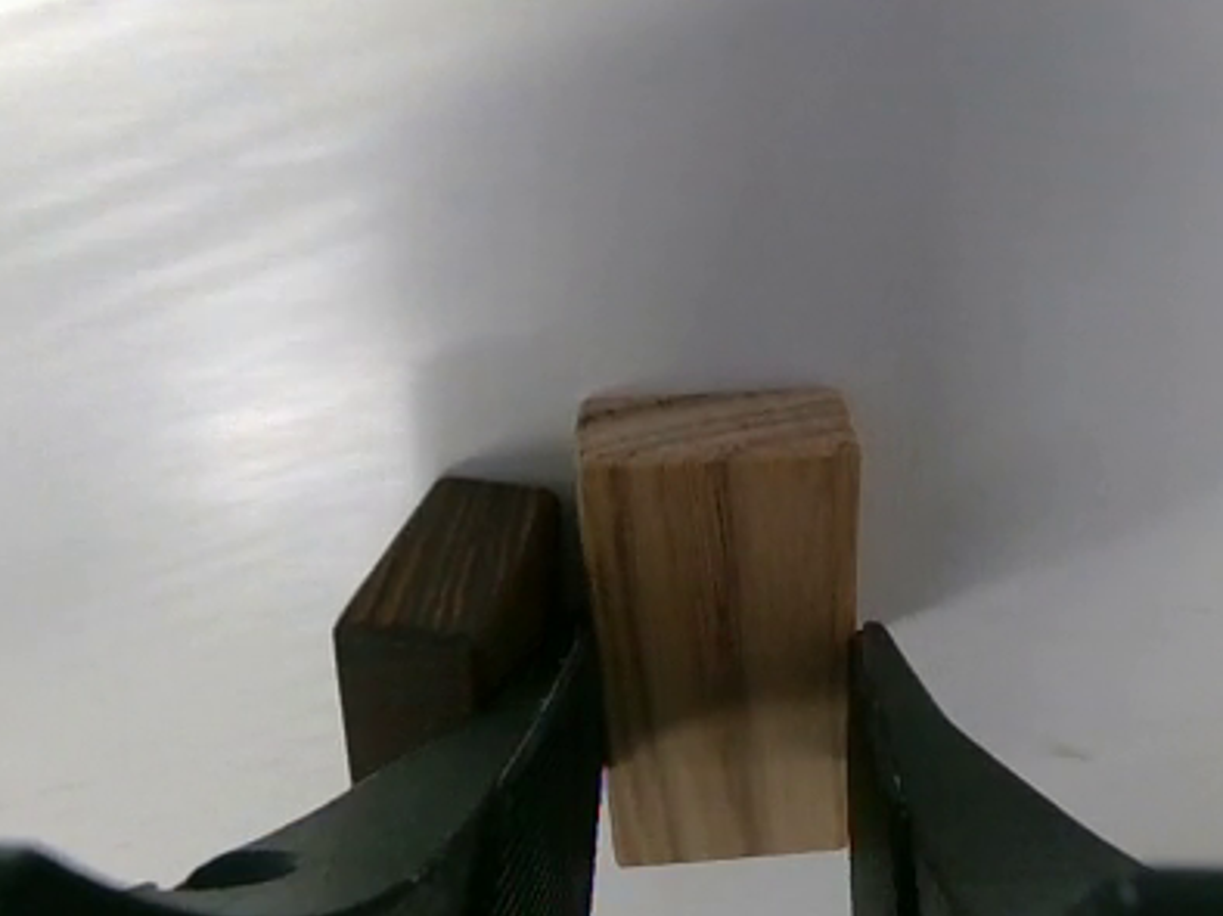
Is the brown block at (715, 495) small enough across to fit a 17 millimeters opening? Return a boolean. false
